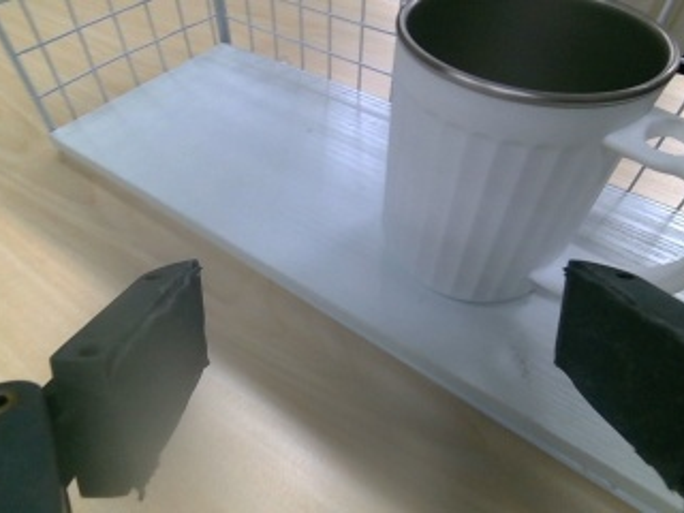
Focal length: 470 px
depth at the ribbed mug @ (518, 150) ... 137 millimetres.
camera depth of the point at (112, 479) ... 67 millimetres.
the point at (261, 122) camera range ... 291 millimetres.
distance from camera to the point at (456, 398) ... 191 millimetres.
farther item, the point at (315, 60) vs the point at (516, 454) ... The point at (315, 60).
